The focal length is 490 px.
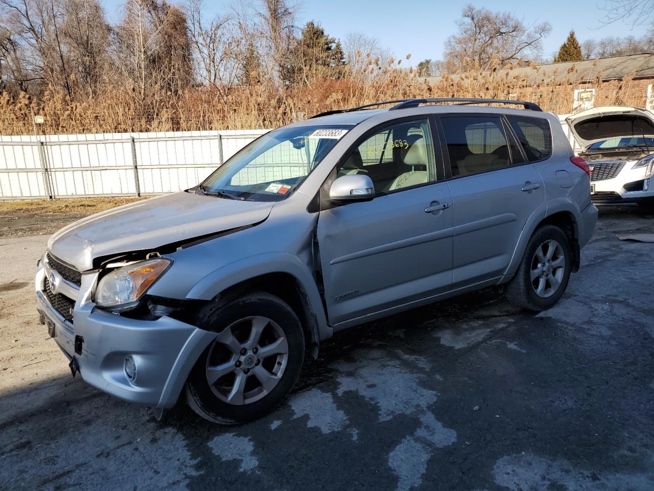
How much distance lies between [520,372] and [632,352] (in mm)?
987

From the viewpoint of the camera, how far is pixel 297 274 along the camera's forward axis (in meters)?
2.91

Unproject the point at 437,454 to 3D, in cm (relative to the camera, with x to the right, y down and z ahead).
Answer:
(58, 109, 254)

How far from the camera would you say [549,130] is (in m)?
4.54

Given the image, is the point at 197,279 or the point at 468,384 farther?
the point at 468,384

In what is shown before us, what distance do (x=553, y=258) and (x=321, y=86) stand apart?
1140 cm

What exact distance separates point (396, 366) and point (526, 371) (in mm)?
901

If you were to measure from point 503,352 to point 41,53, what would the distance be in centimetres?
3274

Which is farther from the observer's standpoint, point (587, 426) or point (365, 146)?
point (365, 146)

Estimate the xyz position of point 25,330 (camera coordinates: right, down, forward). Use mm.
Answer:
(-2727, 770, 4406)

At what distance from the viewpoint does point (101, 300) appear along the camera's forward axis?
8.38 feet

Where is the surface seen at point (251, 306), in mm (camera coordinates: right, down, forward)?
(-424, 339, 2723)

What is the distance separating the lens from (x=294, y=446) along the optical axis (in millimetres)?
2660

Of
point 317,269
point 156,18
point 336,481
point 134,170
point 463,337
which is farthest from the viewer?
point 156,18

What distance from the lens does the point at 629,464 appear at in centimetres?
243

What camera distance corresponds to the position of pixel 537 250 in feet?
14.1

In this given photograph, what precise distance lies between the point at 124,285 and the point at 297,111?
12788 mm

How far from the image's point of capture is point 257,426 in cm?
285

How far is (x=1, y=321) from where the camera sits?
4645 millimetres

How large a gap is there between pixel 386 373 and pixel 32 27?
34270mm

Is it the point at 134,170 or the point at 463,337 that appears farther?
the point at 134,170

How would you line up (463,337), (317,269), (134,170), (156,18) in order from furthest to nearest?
(156,18) > (134,170) > (463,337) > (317,269)

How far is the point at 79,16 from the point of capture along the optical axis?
28.2 meters
